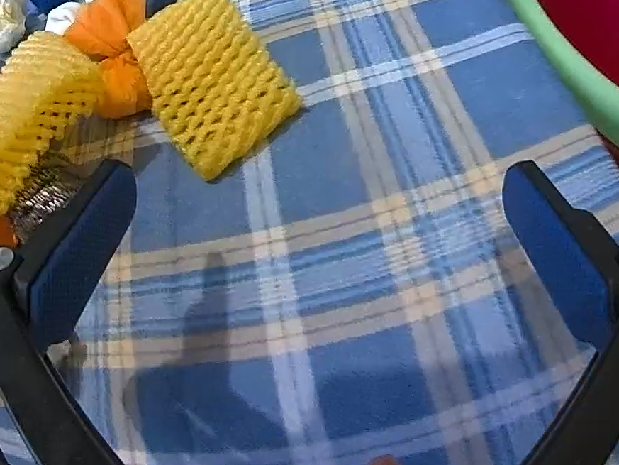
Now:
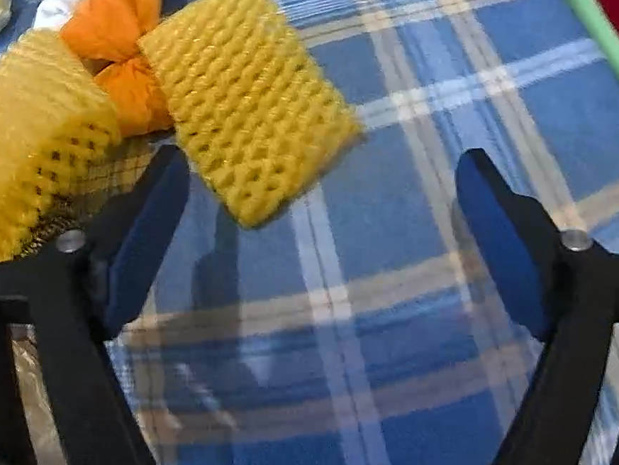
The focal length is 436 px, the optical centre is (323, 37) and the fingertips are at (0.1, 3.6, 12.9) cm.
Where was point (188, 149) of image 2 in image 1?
[161, 118]
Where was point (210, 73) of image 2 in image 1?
[180, 58]
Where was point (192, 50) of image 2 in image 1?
[166, 40]
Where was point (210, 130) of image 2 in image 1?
[178, 102]
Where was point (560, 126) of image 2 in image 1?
[483, 97]
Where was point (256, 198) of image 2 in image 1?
[212, 153]
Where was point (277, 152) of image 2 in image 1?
[230, 118]
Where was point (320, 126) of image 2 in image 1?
[266, 97]
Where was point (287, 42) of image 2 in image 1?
[242, 33]
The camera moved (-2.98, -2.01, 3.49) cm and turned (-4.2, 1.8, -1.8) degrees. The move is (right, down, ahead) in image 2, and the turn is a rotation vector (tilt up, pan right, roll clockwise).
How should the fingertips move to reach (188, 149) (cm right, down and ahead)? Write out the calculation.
Same point in image 1: (161, 118)
Lens distortion: small
With the camera's turn undone = (161, 118) rotated by (4.2, -1.8, 1.8) degrees = (145, 81)
Shift in y = 81 − 149 = -68 px
Pixels from centre = 81 − 37 = 44 px
Depth = (focal length × move down − pixels from centre × move ahead) ÷ shift = (436 × (-2.01) − 44 × 3.49) ÷ (-68) = (-876.36 − 153.56) ÷ (-68) = -1029.92 ÷ (-68) = 15.1 cm
Right of the camera ≈ -4.9 cm
Down from the camera ≈ 4.1 cm
From the fingertips = (right, down, depth) − fingertips = (-4.9, 4.1, 15.1) − (0.1, 3.6, 12.9) = (-5.0, 0.5, 2.2) cm
Between the fingers? no
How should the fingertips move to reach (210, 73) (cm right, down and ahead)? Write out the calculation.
Same point in image 1: (180, 58)
Lens distortion: small
With the camera's turn undone = (180, 58) rotated by (4.2, -1.8, 1.8) degrees = (165, 21)
Shift in y = 21 − 73 = -52 px
Pixels from centre = 21 − 37 = -16 px
Depth = (focal length × move down − pixels from centre × move ahead) ÷ shift = (436 × (-2.01) − (-16) × 3.49) ÷ (-52) = (-876.36 − (-55.84)) ÷ (-52) = -820.52 ÷ (-52) = 15.8 cm
Right of the camera = (x − centre x) × depth ÷ focal length = (210 − 323) × 15.8 ÷ 436 = -4.1 cm
Down from the camera = (y − centre y) × depth ÷ focal length = (73 − 37) × 15.8 ÷ 436 = 1.3 cm
From the fingertips = (right, down, depth) − fingertips = (-4.1, 1.3, 15.8) − (0.1, 3.6, 12.9) = (-4.2, -2.3, 2.9) cm
Between the fingers? no
